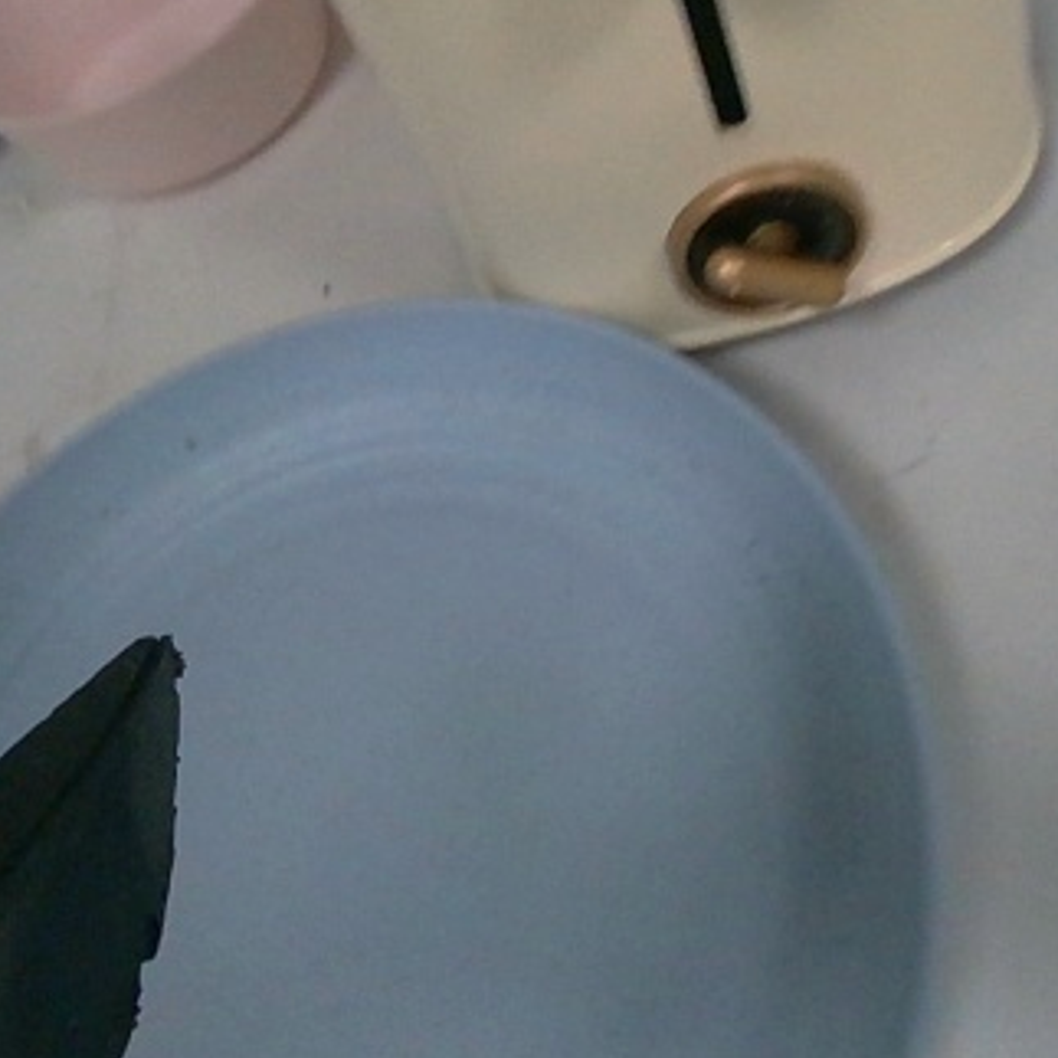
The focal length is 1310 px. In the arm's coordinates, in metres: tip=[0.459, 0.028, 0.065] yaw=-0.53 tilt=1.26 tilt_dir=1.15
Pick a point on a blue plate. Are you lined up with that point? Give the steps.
Blue plate: pixel (388, 699)
Where the gripper would land if it went straight down: (858, 1034)
Gap right in the picture ≈ -0.086 m
Gap up in the picture ≈ 0.071 m
Picture right, in the arm's axes = (cos(yaw), sin(yaw)) = (cos(-0.53), sin(-0.53)) = (0.863, -0.506)
Picture up, in the arm's axes = (-sin(yaw), cos(yaw)) = (0.506, 0.863)
Move = gap right × picture right + gap up × picture up = -0.086 × (0.863, -0.506) + 0.071 × (0.506, 0.863) = (-0.038, 0.105) m
Target = tip + move = (0.459, 0.028) + (-0.038, 0.105) = (0.421, 0.133) m
Length of the move = √((-0.038)² + 0.105²) = 0.112 m
Lined up (within 0.02 m)? 0.112 ≥ 0.02, so no
